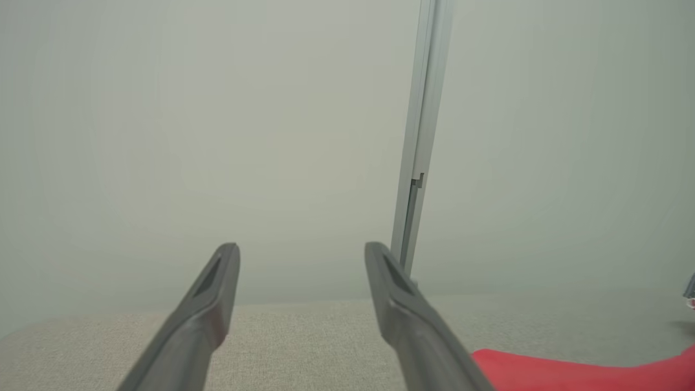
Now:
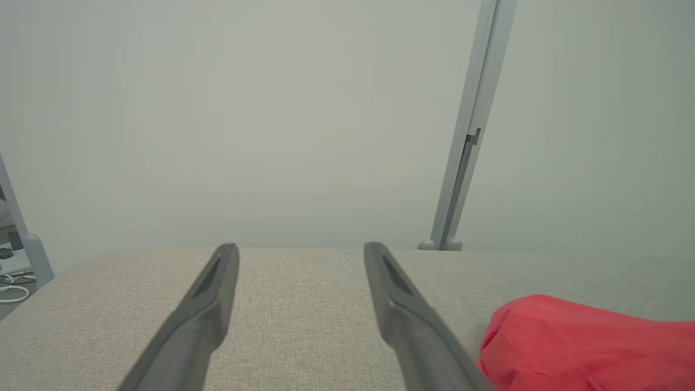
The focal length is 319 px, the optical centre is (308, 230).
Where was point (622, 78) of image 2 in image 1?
[546, 123]
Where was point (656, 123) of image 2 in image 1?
[581, 162]
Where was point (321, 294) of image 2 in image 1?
[267, 361]
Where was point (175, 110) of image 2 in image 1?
[120, 164]
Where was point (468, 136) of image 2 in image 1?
[413, 180]
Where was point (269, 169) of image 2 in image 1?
[221, 219]
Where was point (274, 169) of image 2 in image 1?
[226, 219]
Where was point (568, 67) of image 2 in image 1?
[497, 115]
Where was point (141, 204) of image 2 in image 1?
[84, 261]
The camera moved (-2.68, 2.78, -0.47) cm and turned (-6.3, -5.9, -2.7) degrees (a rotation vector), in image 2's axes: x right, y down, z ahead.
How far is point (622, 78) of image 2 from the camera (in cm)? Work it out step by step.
Same point in image 1: (546, 123)
Lens distortion: too large to triangulate
Depth ≈ 61.7 cm
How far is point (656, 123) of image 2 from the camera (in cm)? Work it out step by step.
Same point in image 1: (581, 162)
Lens distortion: too large to triangulate
Depth ≈ 65.5 cm
